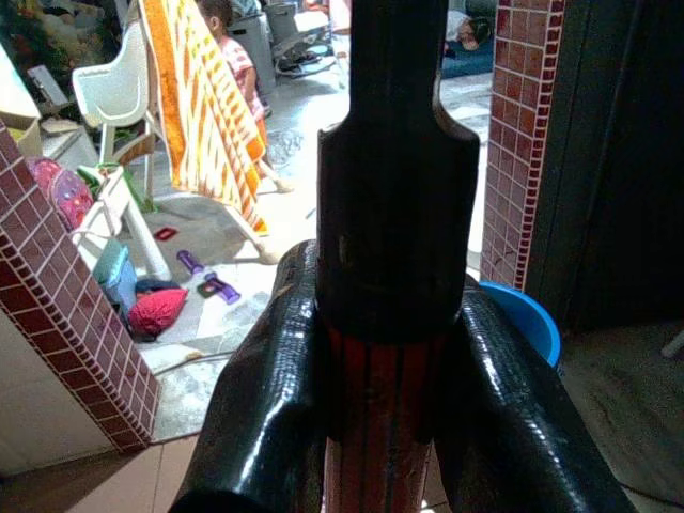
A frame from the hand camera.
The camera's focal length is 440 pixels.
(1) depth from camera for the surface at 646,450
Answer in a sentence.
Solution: Relative to the camera, the surface at 646,450 sits at a depth of 81.3 centimetres.
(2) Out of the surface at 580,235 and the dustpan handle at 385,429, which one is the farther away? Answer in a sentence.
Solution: Checking the surface at 580,235 against the dustpan handle at 385,429, the farther from the camera turns out to be the surface at 580,235.
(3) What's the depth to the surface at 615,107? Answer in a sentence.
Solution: The distance from the camera to the surface at 615,107 is 74.6 centimetres.
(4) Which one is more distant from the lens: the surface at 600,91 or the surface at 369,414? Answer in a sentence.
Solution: From the camera's viewpoint, the farther of the surface at 600,91 and the surface at 369,414 is the surface at 600,91.
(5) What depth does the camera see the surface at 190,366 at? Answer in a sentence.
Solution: The range from the camera to the surface at 190,366 is 112.0 centimetres.
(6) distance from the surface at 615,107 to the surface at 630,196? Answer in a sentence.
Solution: The estimated distance from the surface at 630,196 to the surface at 615,107 is 20.0 centimetres.
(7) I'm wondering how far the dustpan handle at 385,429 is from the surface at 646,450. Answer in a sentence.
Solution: The straight-line distance between the surface at 646,450 and the dustpan handle at 385,429 is 98.4 centimetres.
